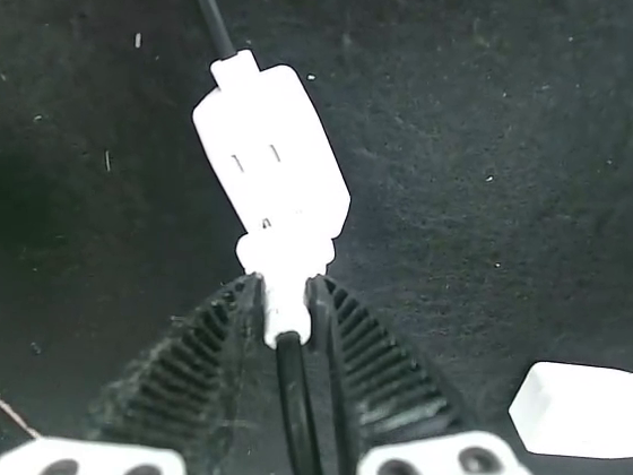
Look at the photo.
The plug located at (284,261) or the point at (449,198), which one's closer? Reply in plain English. Pretty sure it's the plug located at (284,261).
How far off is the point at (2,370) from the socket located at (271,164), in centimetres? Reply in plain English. Best guess: 16.0 cm.
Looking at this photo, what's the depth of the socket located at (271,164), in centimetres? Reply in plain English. Maybe 13.2 cm.
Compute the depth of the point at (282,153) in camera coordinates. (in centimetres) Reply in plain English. About 13.2 cm.
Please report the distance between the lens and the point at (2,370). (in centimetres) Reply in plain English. Somewhere near 21.2 cm.
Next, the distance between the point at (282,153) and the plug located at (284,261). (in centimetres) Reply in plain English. About 2.8 cm, straight-line.
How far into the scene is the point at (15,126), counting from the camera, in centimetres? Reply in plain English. The camera is 15.4 cm from the point at (15,126).
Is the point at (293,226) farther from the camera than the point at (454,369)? no
